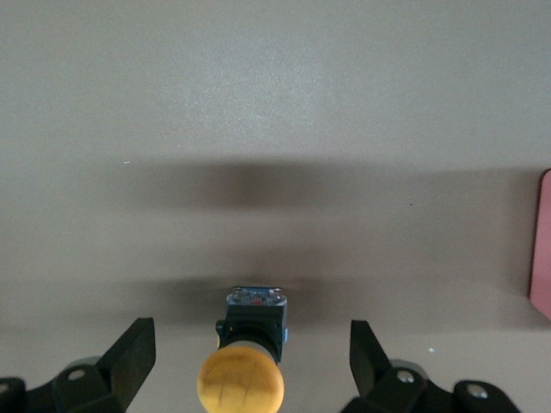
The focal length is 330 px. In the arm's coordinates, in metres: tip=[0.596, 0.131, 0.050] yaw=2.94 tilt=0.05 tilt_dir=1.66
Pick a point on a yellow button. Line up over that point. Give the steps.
Yellow button: pixel (242, 385)
Going straight down, the gripper lands at: (255, 329)
Offset right in the image ≈ -0.005 m
Offset up in the image ≈ -0.011 m
Image right, in the arm's axes = (cos(yaw), sin(yaw)) = (cos(2.94), sin(2.94)) = (-0.980, 0.200)
Image up, in the arm's axes = (-sin(yaw), cos(yaw)) = (-0.200, -0.980)
Move = offset right × image right + offset up × image up = -0.005 × (-0.980, 0.200) + (-0.011) × (-0.200, -0.980) = (0.007, 0.010) m
Goal = tip + move = (0.596, 0.131) + (0.007, 0.010) = (0.603, 0.141) m
Length of the move = √(0.007² + 0.010²) = 0.012 m
Already lined up (within 0.02 m)? 0.012 < 0.02, so yes
